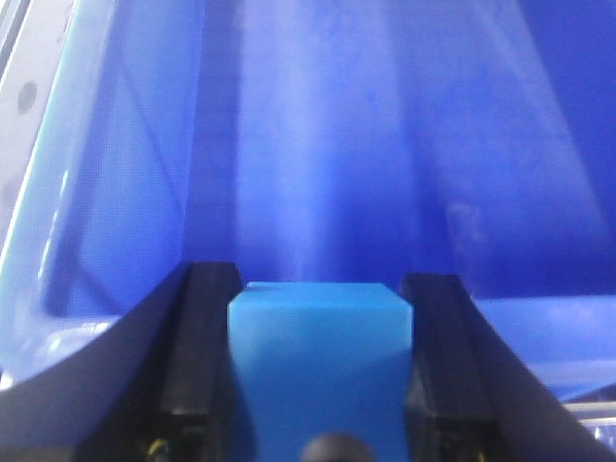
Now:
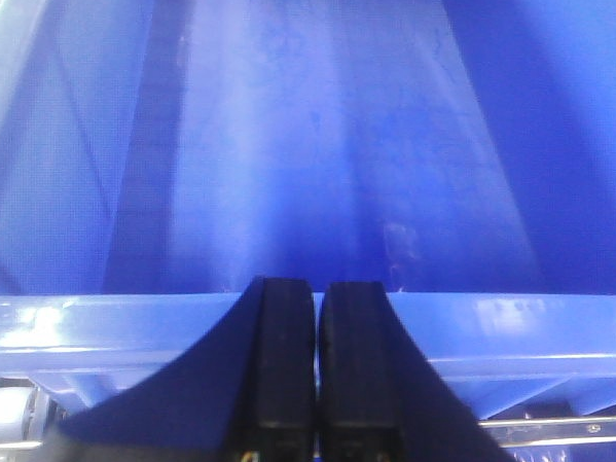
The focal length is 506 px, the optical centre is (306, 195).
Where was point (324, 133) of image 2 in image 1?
[381, 113]
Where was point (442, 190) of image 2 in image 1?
[507, 166]
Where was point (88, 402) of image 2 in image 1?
hidden
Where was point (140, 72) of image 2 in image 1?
[197, 64]
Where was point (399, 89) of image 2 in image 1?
[458, 59]
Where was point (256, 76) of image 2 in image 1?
[310, 58]
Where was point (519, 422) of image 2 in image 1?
[593, 405]
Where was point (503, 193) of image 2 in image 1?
[573, 165]
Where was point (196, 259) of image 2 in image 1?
[263, 248]
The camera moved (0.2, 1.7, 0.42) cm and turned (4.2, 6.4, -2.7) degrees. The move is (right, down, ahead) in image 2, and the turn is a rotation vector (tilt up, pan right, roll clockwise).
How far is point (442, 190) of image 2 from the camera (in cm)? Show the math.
In image 1: (507, 166)
Lens distortion: small
With the camera's turn undone = (507, 166) rotated by (-4.2, -6.4, 2.7) degrees = (444, 211)
Parallax in y = 211 - 190 = 21 px
Pixels from centre = 211 - 195 = 16 px
Depth = (focal length * move down - pixels from centre * move ahead) / parallax = (506 * 1.7 - 16 * 0.42) / 21 = (860.2 - 6.72) / 21 = 853.48 / 21 = 40.6 cm
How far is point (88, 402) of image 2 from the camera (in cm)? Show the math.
In image 1: hidden, so can't triangulate
Depth by eye ~ 19.2 cm
